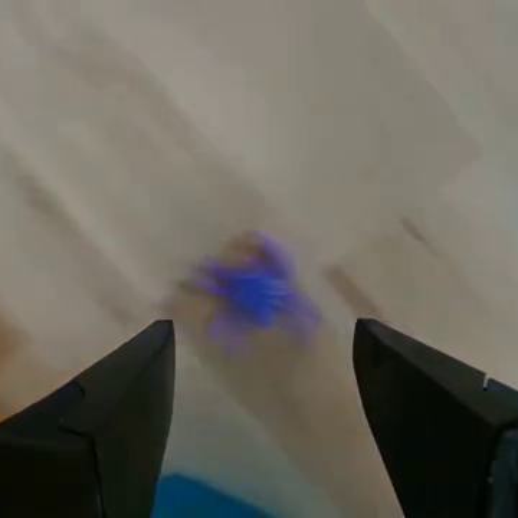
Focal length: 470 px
Suppose you drive the end effector forward by 0.49 inches. Would you still come up short of the purple spider-like Halloween decoration at column 252, row 285? True or false?
Answer:
True.
